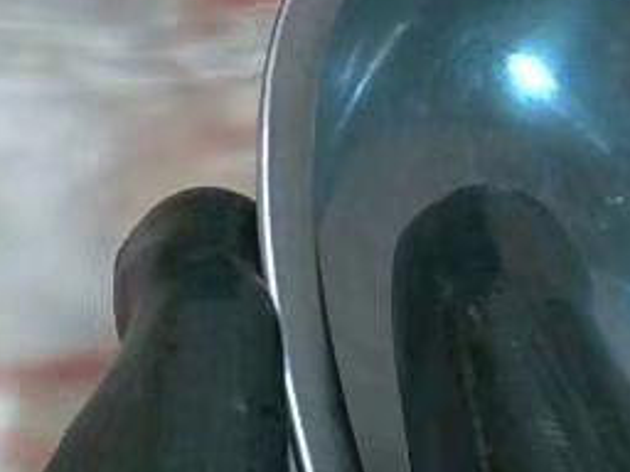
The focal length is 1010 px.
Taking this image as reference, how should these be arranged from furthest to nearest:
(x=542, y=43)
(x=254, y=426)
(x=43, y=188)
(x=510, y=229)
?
(x=43, y=188)
(x=542, y=43)
(x=510, y=229)
(x=254, y=426)

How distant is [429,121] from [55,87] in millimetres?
176

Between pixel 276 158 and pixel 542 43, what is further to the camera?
pixel 542 43

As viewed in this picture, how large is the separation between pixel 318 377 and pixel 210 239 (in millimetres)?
17

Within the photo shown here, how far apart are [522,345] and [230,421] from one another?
22mm

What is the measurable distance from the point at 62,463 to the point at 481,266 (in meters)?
0.038

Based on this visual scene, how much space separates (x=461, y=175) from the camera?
169 mm

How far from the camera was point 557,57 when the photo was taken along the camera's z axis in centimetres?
19.6

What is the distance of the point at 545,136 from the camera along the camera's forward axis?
194 mm

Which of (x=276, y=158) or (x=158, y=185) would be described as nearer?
(x=276, y=158)

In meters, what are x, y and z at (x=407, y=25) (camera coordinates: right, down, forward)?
(0.015, -0.034, 0.161)

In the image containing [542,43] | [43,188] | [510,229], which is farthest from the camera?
[43,188]

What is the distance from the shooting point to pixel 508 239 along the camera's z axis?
0.088 metres

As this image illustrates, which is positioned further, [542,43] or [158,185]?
[158,185]

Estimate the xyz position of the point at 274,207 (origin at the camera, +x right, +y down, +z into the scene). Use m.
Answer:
(-0.004, -0.003, 0.093)

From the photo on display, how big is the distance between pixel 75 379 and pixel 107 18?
0.170 metres

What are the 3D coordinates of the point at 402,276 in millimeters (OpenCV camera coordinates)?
(8, 4, 97)

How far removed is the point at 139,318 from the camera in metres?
0.079

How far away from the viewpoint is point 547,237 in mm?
92

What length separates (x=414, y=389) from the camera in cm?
8.4

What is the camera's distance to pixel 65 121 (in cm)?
29.7

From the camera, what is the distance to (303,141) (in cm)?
10.2

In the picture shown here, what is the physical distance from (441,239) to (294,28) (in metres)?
0.037
